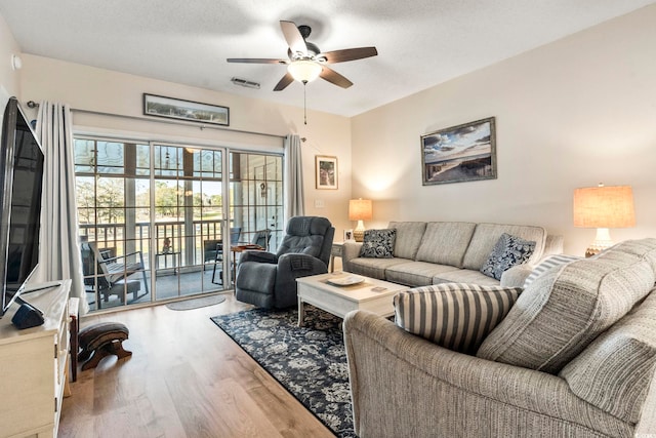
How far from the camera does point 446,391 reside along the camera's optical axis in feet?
3.09

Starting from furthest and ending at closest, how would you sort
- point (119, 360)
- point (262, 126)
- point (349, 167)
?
point (349, 167)
point (262, 126)
point (119, 360)

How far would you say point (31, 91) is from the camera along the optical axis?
3.12 m

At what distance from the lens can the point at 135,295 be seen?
381 centimetres

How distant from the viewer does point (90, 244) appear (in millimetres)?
3520

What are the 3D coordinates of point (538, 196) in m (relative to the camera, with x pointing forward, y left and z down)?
(3.21, -2.02, -0.22)

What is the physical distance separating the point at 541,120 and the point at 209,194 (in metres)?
3.71

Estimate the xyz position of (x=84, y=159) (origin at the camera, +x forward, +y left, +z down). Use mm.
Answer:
(3500, 2544, -621)

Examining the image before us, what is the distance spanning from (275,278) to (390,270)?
46.7 inches

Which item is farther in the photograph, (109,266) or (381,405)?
(109,266)

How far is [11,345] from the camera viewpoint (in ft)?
3.97

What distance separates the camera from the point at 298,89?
413cm

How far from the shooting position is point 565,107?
2.99m

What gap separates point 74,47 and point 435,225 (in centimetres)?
399

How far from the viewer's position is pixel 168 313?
136 inches

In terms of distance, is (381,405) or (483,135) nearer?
(381,405)

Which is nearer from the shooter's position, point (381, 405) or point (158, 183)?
point (381, 405)

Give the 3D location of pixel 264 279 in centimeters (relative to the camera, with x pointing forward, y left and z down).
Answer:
(333, 63, 60)

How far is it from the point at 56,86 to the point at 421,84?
383 cm

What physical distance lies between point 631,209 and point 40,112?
496 centimetres

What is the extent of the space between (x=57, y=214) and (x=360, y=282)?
2.90 m

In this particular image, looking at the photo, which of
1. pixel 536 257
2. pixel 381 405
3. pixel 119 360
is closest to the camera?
pixel 381 405

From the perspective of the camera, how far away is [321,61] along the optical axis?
2.67 metres
